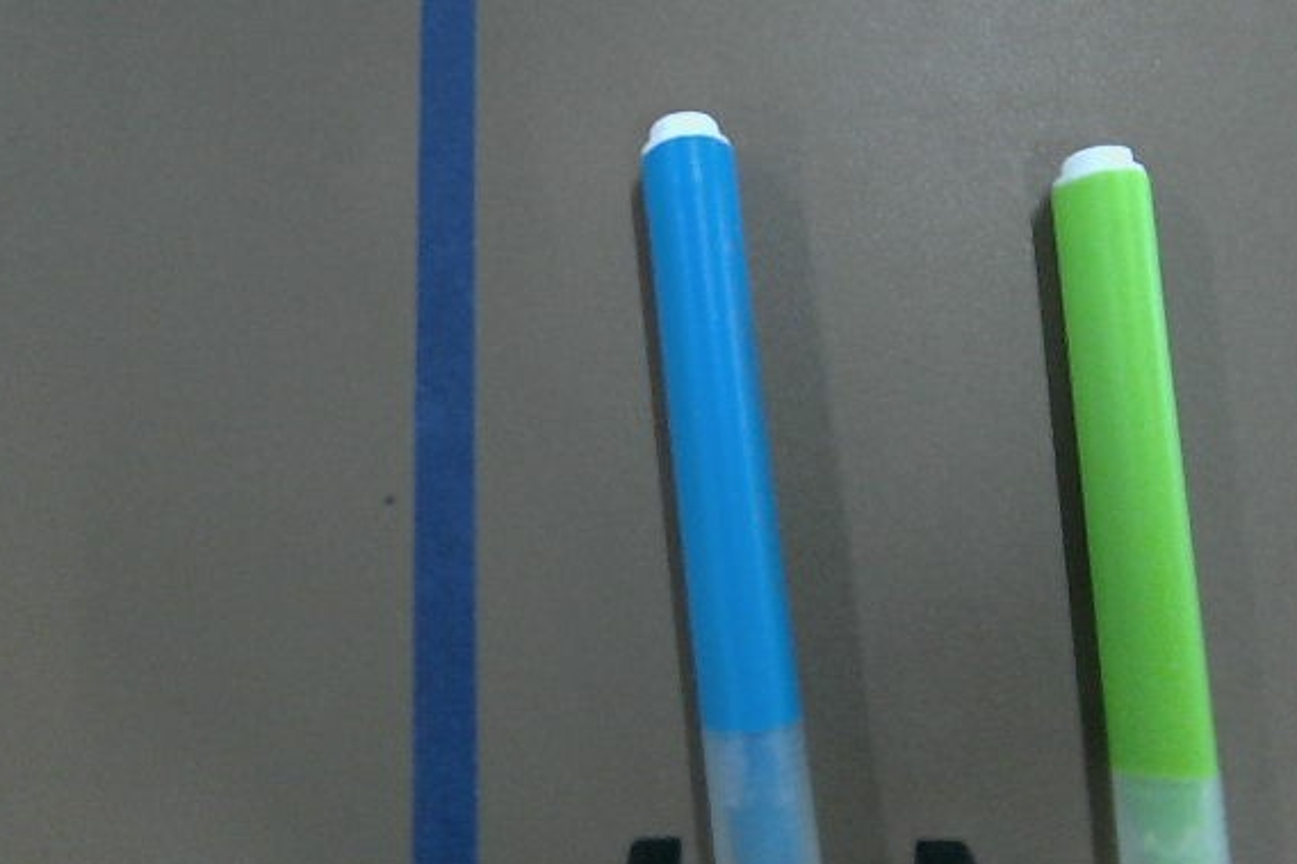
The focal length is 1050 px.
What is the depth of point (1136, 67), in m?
0.19
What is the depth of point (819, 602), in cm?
16.7
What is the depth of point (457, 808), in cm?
16.1
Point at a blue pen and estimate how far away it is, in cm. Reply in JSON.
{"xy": [764, 835], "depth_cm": 15.0}
